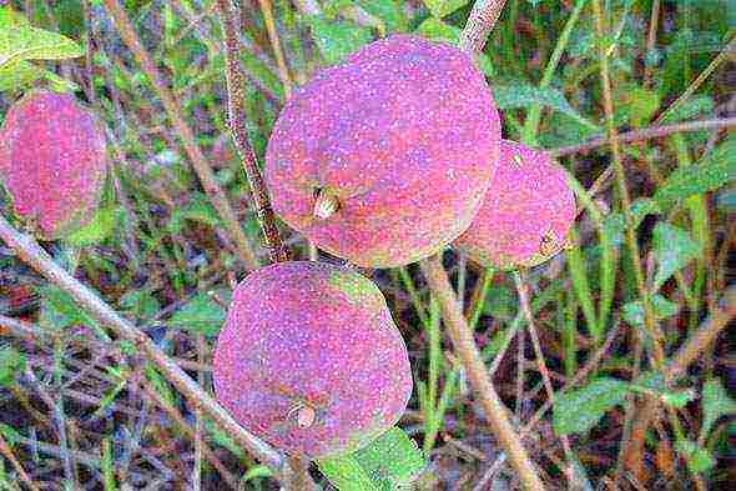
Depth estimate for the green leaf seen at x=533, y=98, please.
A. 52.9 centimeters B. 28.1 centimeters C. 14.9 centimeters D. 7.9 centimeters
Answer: A. 52.9 centimeters
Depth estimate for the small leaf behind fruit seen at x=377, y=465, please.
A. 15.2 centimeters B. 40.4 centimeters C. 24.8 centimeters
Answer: B. 40.4 centimeters
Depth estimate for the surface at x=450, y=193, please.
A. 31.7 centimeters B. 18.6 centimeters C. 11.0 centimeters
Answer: A. 31.7 centimeters
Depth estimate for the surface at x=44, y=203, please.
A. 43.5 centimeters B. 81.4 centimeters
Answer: A. 43.5 centimeters
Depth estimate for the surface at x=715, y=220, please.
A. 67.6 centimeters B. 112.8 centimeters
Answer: A. 67.6 centimeters
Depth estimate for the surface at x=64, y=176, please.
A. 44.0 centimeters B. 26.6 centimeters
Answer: A. 44.0 centimeters
